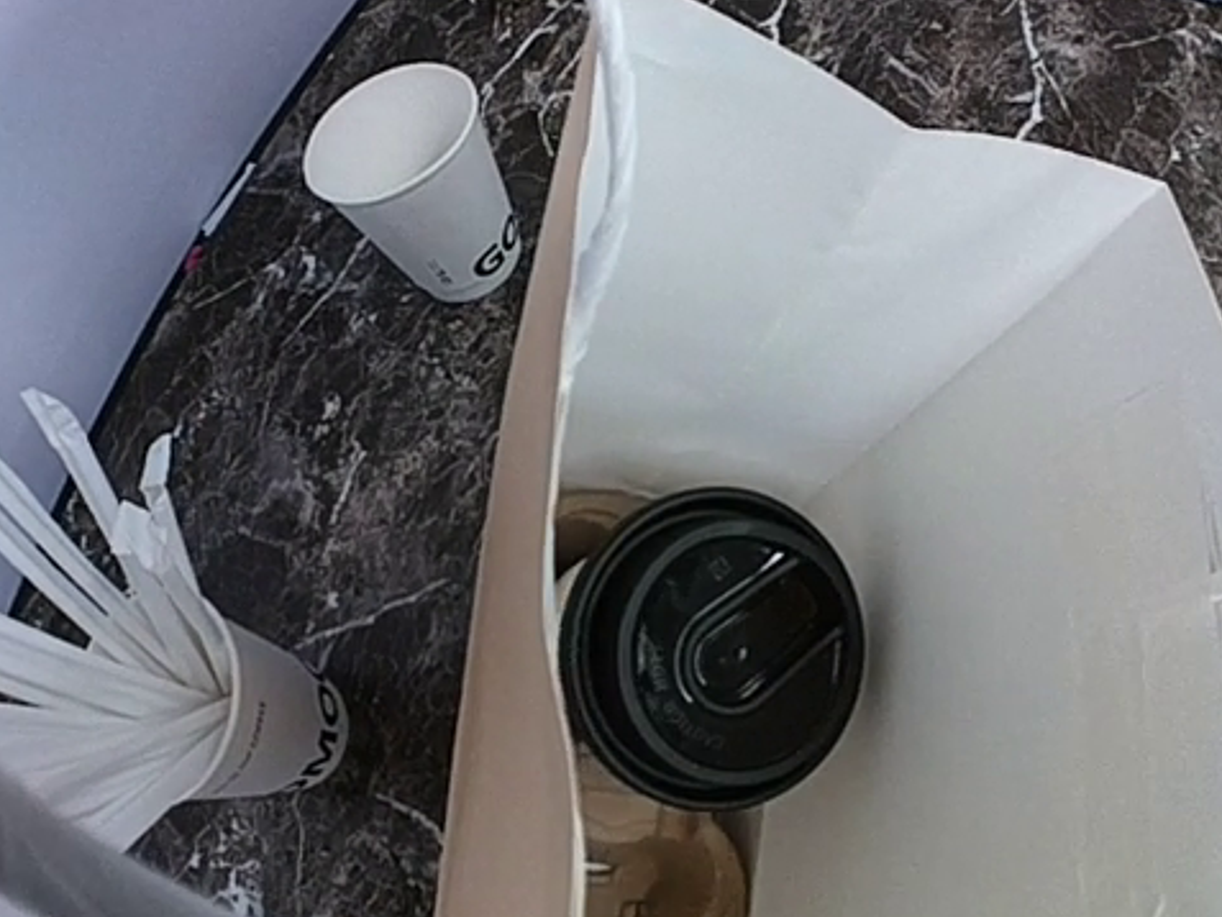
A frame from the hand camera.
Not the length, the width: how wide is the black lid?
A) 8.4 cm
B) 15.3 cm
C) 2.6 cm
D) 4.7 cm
A) 8.4 cm
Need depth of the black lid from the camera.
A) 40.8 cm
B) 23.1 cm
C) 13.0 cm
B) 23.1 cm
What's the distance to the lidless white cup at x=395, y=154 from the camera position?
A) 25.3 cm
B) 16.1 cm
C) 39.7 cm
C) 39.7 cm
